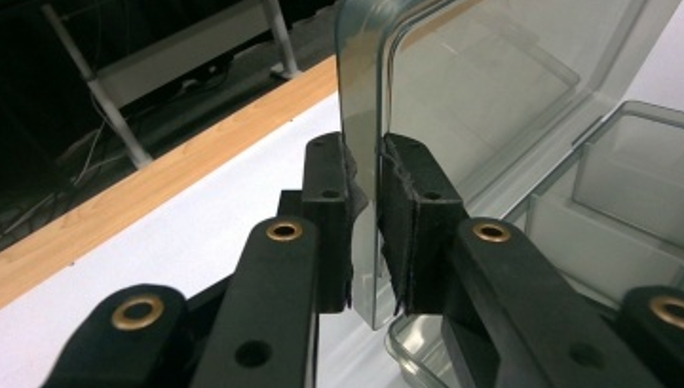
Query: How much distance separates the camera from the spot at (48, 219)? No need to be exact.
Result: 1.4 m
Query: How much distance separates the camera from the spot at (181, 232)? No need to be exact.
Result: 0.3 m
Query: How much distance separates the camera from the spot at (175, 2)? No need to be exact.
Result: 1.5 m
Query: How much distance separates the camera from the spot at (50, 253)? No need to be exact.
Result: 0.3 m
